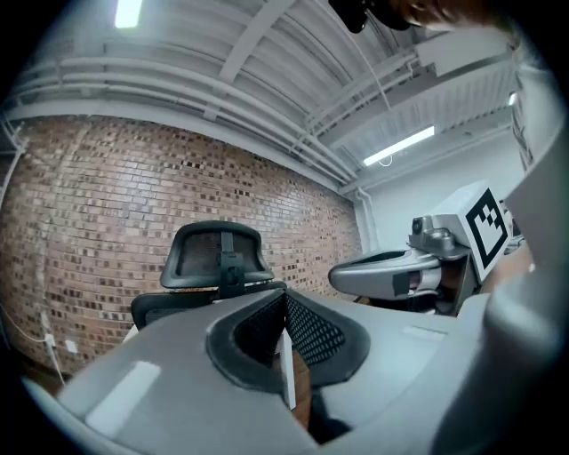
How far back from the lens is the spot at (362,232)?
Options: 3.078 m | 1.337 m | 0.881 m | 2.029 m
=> 3.078 m
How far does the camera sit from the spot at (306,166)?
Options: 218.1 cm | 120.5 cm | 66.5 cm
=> 218.1 cm
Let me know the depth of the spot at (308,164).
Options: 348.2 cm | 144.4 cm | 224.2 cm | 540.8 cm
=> 224.2 cm
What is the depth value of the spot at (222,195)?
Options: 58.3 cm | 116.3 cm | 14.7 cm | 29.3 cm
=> 116.3 cm
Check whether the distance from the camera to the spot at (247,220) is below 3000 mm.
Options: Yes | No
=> Yes
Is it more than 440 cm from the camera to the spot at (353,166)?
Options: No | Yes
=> No
